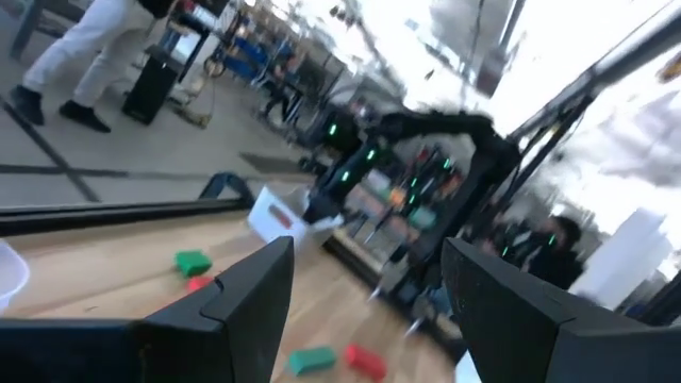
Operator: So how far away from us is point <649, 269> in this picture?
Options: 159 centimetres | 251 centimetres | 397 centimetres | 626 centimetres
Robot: 251 centimetres
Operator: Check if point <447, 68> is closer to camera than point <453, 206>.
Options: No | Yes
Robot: No
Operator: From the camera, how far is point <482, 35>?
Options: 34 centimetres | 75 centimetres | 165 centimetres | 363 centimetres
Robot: 363 centimetres
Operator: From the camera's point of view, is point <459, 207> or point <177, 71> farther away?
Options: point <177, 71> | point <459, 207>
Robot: point <177, 71>
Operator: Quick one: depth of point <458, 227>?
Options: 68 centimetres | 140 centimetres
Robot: 68 centimetres
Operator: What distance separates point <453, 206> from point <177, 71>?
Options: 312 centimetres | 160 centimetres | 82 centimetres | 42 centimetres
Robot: 312 centimetres
